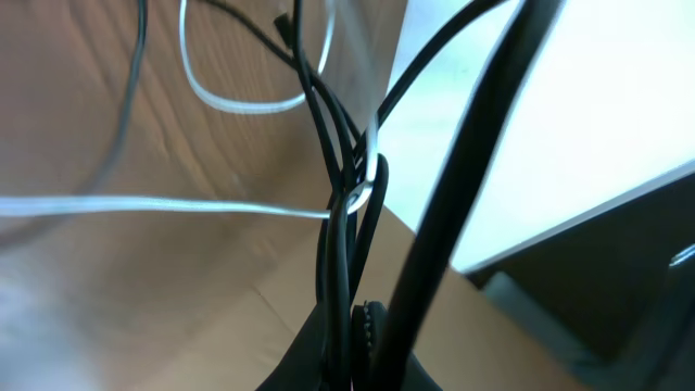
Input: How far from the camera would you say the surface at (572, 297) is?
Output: Approx. 89.5 centimetres.
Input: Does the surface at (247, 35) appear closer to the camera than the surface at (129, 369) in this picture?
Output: Yes.
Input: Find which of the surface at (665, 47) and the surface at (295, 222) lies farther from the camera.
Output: The surface at (295, 222).
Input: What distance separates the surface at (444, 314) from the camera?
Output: Approx. 90.9 centimetres.
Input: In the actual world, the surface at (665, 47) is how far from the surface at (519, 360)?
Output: Approx. 82.4 centimetres.
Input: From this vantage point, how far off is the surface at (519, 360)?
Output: Approx. 88.9 centimetres.
